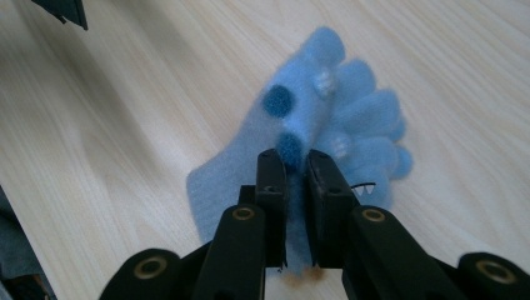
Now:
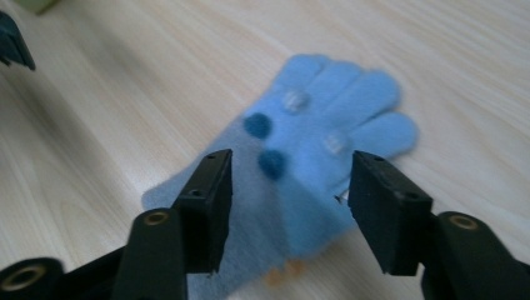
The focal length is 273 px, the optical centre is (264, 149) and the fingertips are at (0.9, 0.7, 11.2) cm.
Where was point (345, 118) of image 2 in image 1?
[354, 127]
